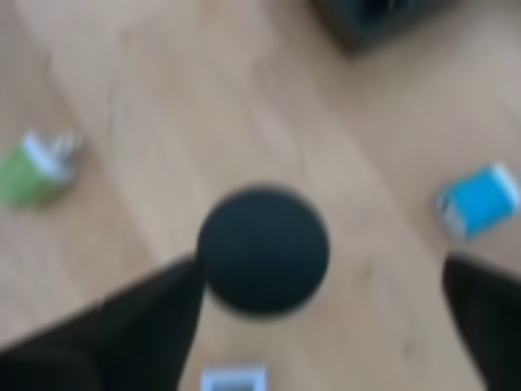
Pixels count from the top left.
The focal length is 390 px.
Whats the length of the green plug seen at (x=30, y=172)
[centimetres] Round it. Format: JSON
{"estimate_cm": 5}
